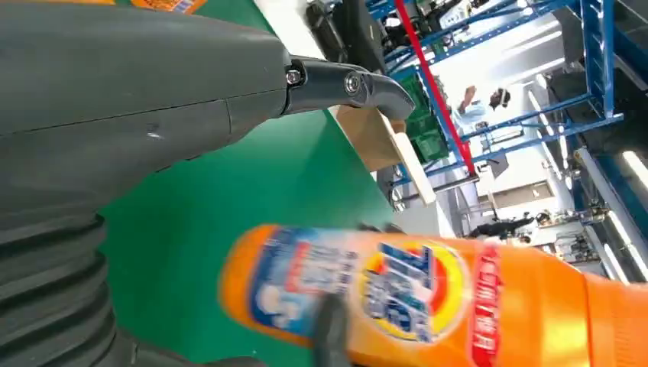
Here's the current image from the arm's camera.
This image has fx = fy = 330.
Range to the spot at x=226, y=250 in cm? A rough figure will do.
45
